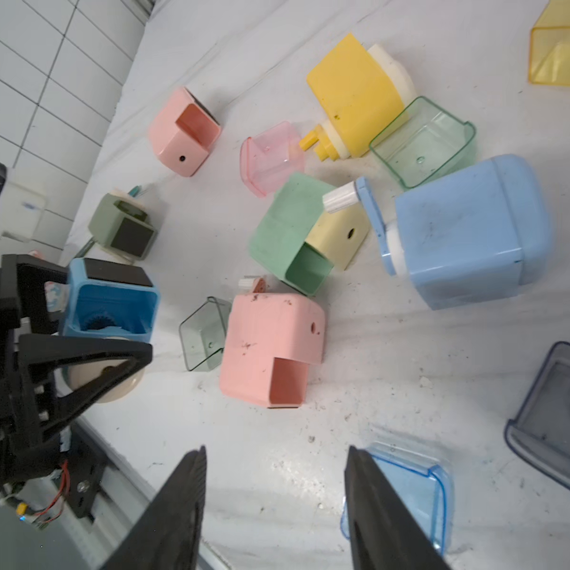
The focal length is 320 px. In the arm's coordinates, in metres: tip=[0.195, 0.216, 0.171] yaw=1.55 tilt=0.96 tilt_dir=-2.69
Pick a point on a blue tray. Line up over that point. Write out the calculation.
Blue tray: at (411, 488)
Spot straight below the gripper: (402, 437)
Gap right in the picture ≈ 0.002 m
Gap up in the picture ≈ -0.029 m
Picture right, in the arm's axes = (cos(yaw), sin(yaw)) = (cos(1.55), sin(1.55)) = (0.021, 1.000)
Picture up, in the arm's axes = (-sin(yaw), cos(yaw)) = (-1.000, 0.021)
Move = gap right · picture right + gap up · picture up = 0.002 · (0.021, 1.000) + (-0.029) · (-1.000, 0.021) = (0.029, 0.001) m
Goal = tip + move = (0.195, 0.216) + (0.029, 0.001) = (0.224, 0.217) m
Distance to move = √(0.029² + 0.001²) = 0.029 m
Lined up before the move (within 0.02 m)? 0.029 ≥ 0.02, so no
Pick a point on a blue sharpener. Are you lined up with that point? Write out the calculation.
Blue sharpener: at (109, 296)
Spot straight below the gripper: (402, 437)
Gap right in the picture ≈ -0.163 m
Gap up in the picture ≈ 0.086 m
Picture right, in the arm's axes = (cos(yaw), sin(yaw)) = (cos(1.55), sin(1.55)) = (0.021, 1.000)
Picture up, in the arm's axes = (-sin(yaw), cos(yaw)) = (-1.000, 0.021)
Move = gap right · picture right + gap up · picture up = -0.163 · (0.021, 1.000) + 0.086 · (-1.000, 0.021) = (-0.089, -0.161) m
Goal = tip + move = (0.195, 0.216) + (-0.089, -0.161) = (0.106, 0.055) m
Distance to move = √((-0.089)² + (-0.161)²) = 0.184 m
Lined up (within 0.02 m)? 0.184 ≥ 0.02, so no
